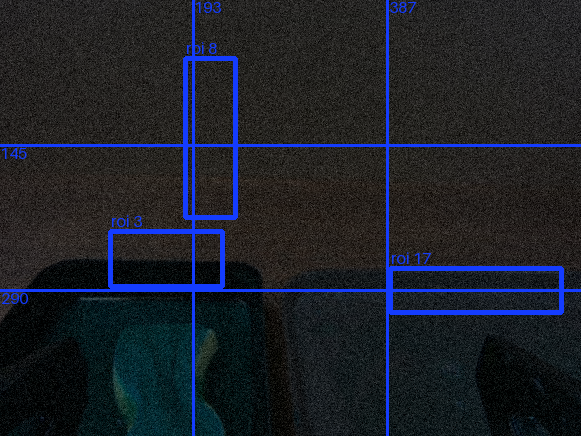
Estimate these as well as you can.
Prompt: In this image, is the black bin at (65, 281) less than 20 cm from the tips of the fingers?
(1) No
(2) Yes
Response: (1) No

